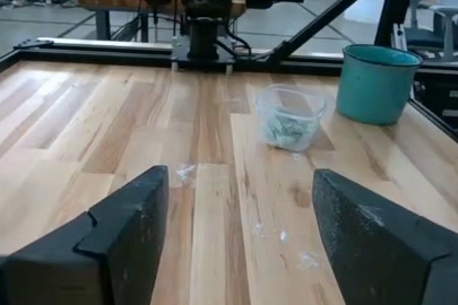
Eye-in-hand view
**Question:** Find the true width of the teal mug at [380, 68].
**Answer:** 3.8 in

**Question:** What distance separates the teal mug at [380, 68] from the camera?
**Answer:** 19.9 in

